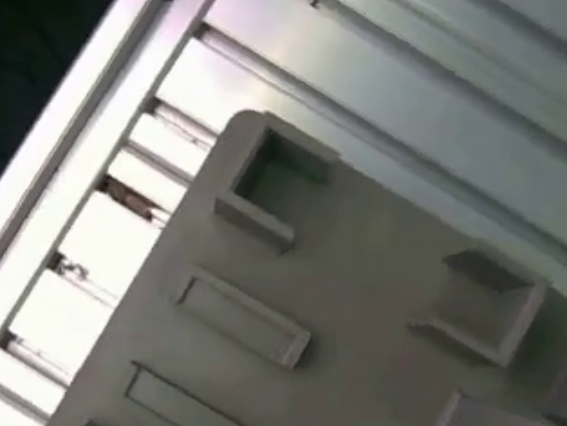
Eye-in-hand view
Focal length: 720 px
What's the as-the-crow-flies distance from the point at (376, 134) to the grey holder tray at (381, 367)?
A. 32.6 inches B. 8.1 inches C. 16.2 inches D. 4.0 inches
D
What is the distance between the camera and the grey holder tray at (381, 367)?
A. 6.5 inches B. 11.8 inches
B
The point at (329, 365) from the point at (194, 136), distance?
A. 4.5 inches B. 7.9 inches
A
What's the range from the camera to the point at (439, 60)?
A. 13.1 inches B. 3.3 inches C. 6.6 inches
A
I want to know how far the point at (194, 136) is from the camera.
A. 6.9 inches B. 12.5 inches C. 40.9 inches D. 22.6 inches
B
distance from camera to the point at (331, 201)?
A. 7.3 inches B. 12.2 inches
B
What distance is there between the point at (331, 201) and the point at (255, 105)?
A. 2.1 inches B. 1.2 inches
A
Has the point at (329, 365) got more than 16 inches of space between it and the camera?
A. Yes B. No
B
